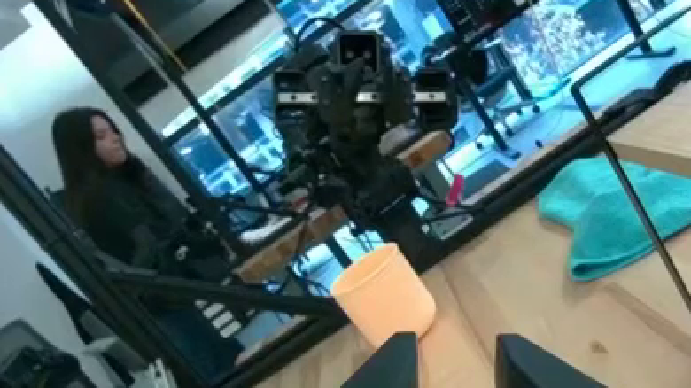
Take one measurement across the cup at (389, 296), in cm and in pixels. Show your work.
True size ~ 8.4 cm
Edges: (352, 323), (419, 276)
Apparent size = sqrt((419 - 352)**2 + (323 - 276)**2) = 82 px
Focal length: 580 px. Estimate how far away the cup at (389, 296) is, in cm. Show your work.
Depth = focal length * true size / apparent size = 580 * 8.4 / 82 = 59.4 cm
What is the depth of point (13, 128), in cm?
320.4
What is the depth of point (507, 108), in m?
4.120
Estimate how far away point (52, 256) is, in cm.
71.6
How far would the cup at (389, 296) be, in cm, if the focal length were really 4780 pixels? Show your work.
Depth = focal length * true size / apparent size = 4780 * 8.4 / 82 = 489.7 cm
